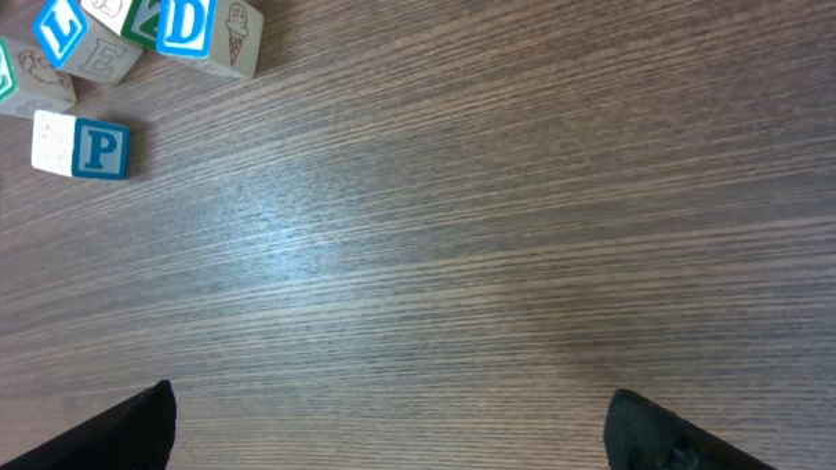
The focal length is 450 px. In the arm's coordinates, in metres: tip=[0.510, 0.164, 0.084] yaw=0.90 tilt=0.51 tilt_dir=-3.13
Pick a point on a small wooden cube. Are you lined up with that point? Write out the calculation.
Small wooden cube: pixel (80, 145)
Spot straight below the gripper: (466, 324)
Offset right in the picture ≈ -0.187 m
Offset up in the picture ≈ 0.079 m
Picture right, in the arm's axes = (cos(yaw), sin(yaw)) = (cos(0.90), sin(0.90)) = (0.622, 0.783)
Picture up, in the arm's axes = (-sin(yaw), cos(yaw)) = (-0.783, 0.622)
Move = offset right * picture right + offset up * picture up = -0.187 * (0.622, 0.783) + 0.079 * (-0.783, 0.622) = (-0.178, -0.097) m
Target = tip + move = (0.510, 0.164) + (-0.178, -0.097) = (0.332, 0.067) m
Length of the move = sqrt((-0.178)^2 + (-0.097)^2) = 0.203 m
Lined up (within 0.02 m)? 0.203 >= 0.02, so no
